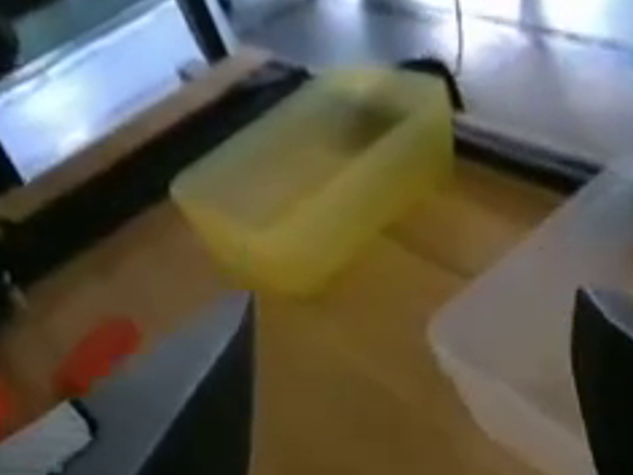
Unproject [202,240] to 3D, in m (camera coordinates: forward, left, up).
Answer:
(0.644, 0.083, -0.001)

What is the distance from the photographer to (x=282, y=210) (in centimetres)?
69.3

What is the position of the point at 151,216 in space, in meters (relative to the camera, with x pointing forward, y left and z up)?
(0.749, 0.140, 0.019)

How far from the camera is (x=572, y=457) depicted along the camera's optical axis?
37.8 cm

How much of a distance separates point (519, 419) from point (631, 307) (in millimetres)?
317

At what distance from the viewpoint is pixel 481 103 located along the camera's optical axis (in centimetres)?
229.0

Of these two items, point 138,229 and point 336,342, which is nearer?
point 336,342

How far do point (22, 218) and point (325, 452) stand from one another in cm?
44.2

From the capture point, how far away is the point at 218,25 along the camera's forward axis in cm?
193.9

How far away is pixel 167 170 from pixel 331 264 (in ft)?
0.81

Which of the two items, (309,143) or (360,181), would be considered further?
(309,143)

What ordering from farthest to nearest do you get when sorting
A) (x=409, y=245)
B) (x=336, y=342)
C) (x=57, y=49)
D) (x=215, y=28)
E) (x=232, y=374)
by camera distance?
(x=57, y=49)
(x=215, y=28)
(x=409, y=245)
(x=336, y=342)
(x=232, y=374)

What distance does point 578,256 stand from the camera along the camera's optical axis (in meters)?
0.48

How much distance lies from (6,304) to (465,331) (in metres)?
0.42

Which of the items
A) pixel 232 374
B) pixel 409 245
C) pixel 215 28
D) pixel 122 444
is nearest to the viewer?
pixel 122 444

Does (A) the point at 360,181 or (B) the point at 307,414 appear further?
(A) the point at 360,181

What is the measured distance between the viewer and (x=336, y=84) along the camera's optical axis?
0.71 metres

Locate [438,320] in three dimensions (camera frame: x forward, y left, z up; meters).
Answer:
(0.432, -0.061, -0.040)

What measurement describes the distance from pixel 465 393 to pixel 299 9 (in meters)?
2.87

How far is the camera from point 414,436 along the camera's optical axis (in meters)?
0.47

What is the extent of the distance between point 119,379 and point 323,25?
296.8 centimetres

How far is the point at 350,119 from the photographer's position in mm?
718

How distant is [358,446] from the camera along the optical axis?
478 mm
